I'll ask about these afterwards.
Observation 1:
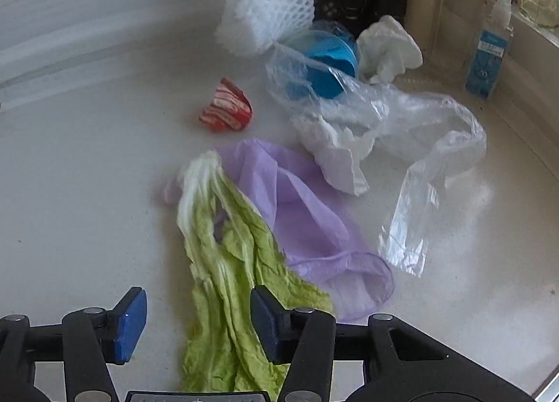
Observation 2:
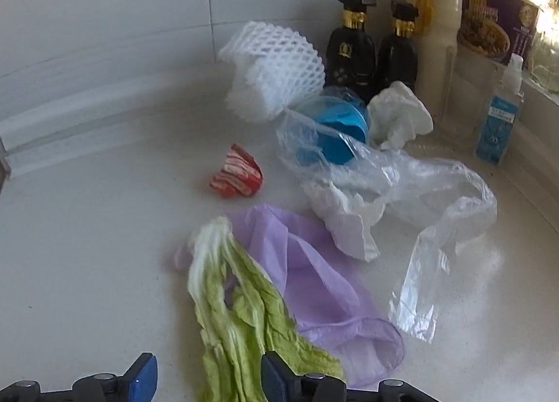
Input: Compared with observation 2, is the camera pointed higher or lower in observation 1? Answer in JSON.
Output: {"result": "lower"}
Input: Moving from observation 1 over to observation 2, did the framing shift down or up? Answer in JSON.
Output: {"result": "up"}
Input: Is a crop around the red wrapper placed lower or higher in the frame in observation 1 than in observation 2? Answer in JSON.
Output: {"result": "higher"}
